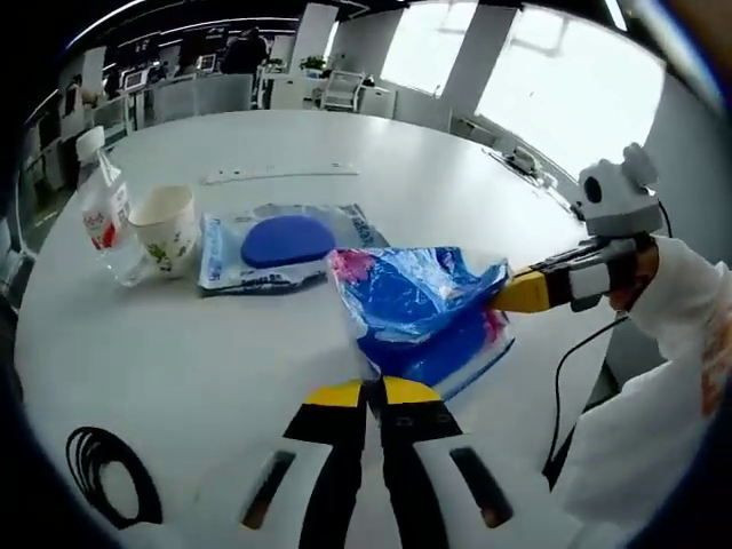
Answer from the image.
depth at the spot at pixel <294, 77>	81.1 inches
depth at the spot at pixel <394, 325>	4.5 inches
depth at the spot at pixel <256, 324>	7.8 inches
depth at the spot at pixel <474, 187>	23.7 inches
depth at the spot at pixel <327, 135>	22.8 inches
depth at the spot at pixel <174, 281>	7.6 inches
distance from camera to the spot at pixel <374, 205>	15.0 inches
